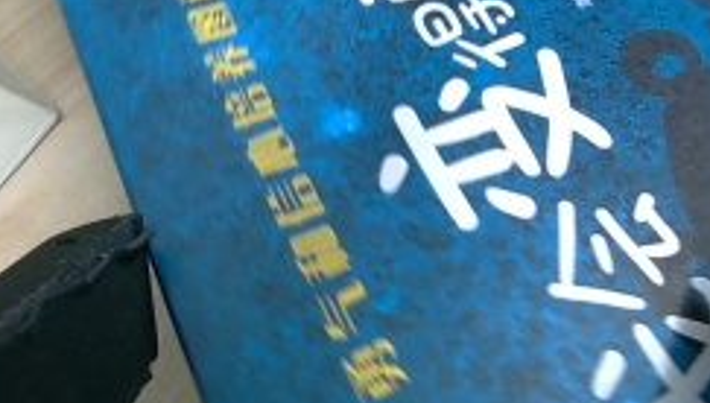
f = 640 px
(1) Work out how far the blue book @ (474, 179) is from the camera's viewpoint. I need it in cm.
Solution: Its depth is about 9.7 centimeters.
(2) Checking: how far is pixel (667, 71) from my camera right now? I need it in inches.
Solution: Its depth is about 4.4 inches.
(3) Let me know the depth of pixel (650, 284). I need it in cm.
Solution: Somewhere near 9.1 centimeters.
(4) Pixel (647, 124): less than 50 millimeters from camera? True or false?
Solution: False
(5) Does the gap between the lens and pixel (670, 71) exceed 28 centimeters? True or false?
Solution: False
